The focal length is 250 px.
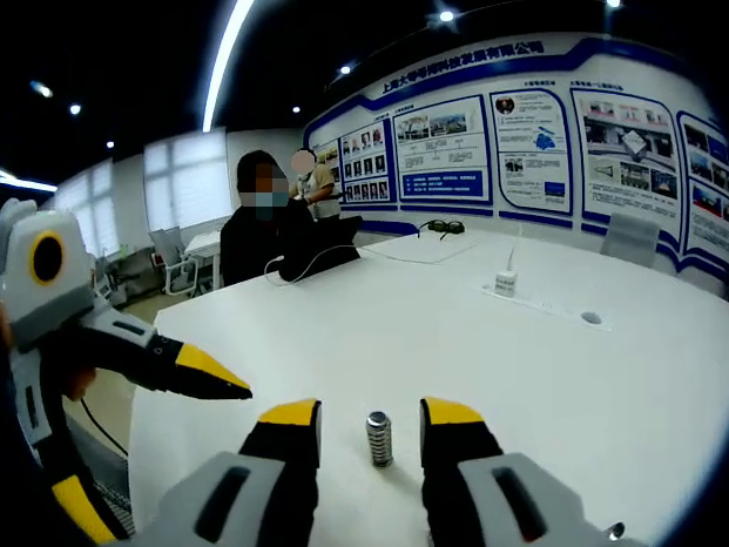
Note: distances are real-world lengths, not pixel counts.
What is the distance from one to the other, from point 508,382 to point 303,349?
0.816 feet

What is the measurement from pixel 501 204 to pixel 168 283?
2.84 m

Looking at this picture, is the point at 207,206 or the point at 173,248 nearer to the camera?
the point at 173,248

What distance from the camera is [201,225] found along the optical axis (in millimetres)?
3553

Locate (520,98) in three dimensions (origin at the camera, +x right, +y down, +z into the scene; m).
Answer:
(1.271, -1.485, 1.343)

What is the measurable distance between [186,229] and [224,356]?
4323mm

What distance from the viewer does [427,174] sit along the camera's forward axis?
241.5 centimetres

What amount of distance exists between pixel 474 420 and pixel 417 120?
283.2cm

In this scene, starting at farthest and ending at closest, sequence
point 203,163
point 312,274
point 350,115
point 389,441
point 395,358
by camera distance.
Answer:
point 203,163
point 350,115
point 312,274
point 395,358
point 389,441

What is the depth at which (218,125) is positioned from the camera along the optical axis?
329.8cm

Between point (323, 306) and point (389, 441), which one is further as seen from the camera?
point (323, 306)

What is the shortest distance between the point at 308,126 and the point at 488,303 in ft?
15.71

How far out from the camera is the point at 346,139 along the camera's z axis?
3.25 meters

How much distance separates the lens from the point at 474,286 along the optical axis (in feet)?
1.43

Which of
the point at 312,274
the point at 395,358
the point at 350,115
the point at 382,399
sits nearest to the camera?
the point at 382,399

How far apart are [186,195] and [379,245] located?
416.7cm

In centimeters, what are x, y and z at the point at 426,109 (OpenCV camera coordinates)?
(63.5, -173.1, 211.9)

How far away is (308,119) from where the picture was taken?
396.2 cm

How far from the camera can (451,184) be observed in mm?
2239

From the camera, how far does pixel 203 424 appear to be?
174 millimetres

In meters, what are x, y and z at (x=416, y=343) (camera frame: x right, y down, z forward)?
(0.064, 0.087, 0.294)

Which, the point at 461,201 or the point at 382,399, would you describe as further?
the point at 461,201

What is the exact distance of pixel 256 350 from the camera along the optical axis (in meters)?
0.30
